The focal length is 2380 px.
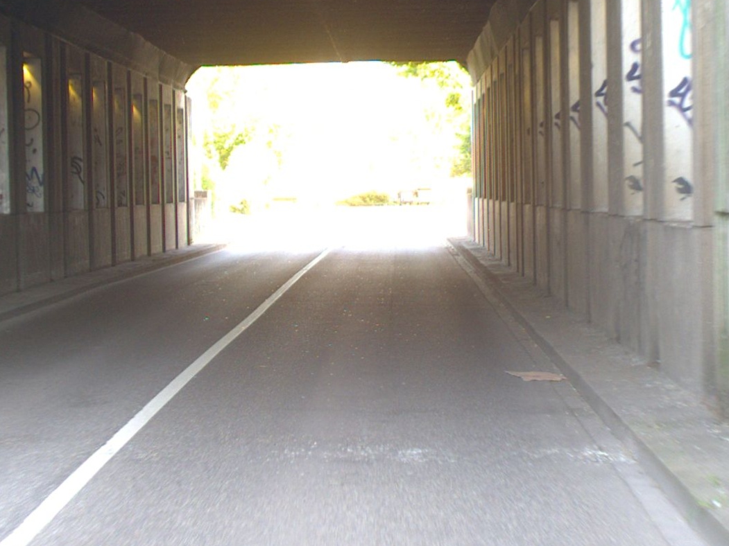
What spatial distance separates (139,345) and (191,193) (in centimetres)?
3368

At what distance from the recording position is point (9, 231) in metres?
30.7

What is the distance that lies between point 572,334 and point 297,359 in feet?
9.94

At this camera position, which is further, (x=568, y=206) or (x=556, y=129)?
(x=556, y=129)

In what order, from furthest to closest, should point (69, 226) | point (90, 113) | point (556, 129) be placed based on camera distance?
1. point (90, 113)
2. point (69, 226)
3. point (556, 129)

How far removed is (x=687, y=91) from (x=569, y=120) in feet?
43.9

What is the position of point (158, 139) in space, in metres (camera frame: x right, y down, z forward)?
(-4.31, -2.79, 49.82)

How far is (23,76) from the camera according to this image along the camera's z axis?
32.6 metres

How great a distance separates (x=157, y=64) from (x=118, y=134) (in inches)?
266

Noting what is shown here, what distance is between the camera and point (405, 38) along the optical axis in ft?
167

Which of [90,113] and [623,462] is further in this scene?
[90,113]

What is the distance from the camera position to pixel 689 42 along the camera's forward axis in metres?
16.9

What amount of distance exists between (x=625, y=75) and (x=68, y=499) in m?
12.4

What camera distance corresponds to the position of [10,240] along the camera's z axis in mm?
30760

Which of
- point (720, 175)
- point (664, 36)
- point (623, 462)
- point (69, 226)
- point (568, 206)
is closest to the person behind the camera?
point (623, 462)

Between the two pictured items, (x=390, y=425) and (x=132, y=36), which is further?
(x=132, y=36)

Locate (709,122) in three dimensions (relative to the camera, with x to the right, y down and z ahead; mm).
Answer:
(2457, -1066, 16878)

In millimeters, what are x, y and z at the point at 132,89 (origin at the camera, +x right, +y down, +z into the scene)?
(-4355, -3421, 44601)

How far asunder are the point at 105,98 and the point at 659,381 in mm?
24985

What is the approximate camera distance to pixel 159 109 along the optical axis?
4984cm

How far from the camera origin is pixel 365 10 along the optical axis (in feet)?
139

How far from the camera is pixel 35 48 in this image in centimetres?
3354

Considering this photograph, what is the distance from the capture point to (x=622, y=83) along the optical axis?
23153 mm
